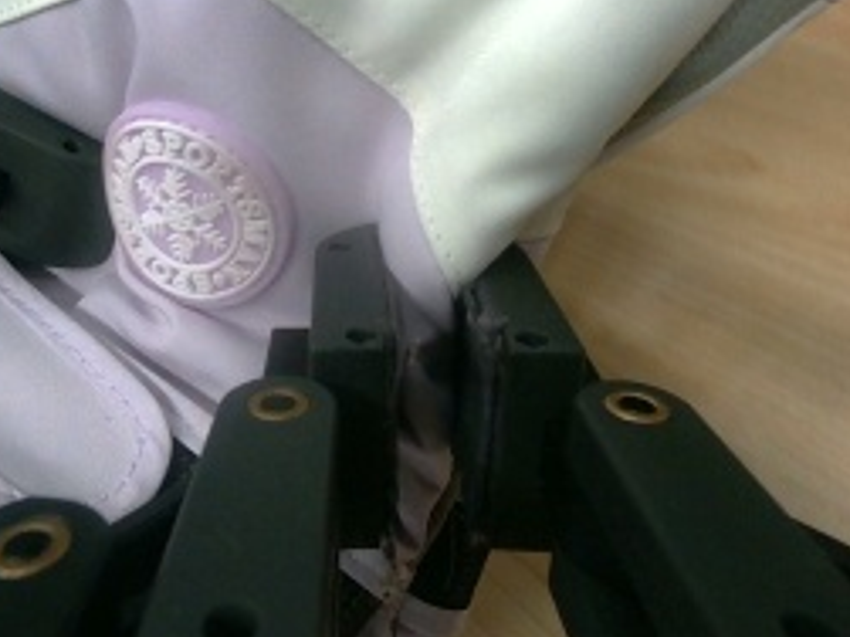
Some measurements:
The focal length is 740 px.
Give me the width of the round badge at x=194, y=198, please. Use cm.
Maybe 2.3 cm.
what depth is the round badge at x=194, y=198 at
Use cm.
It's about 9.4 cm away.
